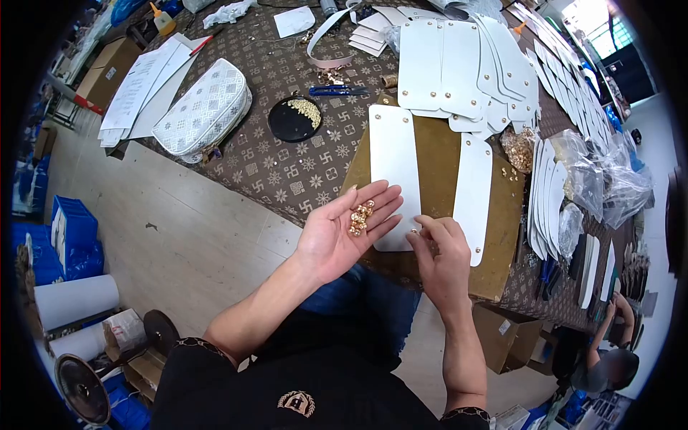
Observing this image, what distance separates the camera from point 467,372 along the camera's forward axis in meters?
0.272

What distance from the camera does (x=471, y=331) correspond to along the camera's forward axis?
0.886 feet

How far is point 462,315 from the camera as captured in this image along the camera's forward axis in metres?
0.263

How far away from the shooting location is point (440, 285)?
266mm

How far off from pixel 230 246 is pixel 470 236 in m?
1.079

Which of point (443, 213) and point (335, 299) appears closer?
point (443, 213)

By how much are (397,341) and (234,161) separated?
0.531 meters

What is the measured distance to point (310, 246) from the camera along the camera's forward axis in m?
0.268

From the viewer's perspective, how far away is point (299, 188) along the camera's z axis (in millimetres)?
363

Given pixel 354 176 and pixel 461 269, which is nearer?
pixel 461 269

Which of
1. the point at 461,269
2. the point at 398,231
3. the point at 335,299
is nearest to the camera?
the point at 461,269

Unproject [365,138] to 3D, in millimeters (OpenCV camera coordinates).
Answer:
(29, -146, 371)

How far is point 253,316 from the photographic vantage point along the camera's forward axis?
27.5cm

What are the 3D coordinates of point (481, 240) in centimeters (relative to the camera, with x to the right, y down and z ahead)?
(25.8, 3.9, 37.1)

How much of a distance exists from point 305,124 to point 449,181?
11.27 inches

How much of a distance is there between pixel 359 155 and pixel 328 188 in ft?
0.252

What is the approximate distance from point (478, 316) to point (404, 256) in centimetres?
106.8

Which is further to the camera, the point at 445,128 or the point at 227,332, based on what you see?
the point at 445,128

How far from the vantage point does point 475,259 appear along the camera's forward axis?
36.5cm

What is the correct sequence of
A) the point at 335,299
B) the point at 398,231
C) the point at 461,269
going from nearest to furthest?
the point at 461,269 < the point at 398,231 < the point at 335,299

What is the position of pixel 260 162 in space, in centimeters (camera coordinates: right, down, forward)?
(-15.7, -10.5, 36.0)

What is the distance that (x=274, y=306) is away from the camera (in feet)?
0.916

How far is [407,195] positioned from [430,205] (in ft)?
0.165
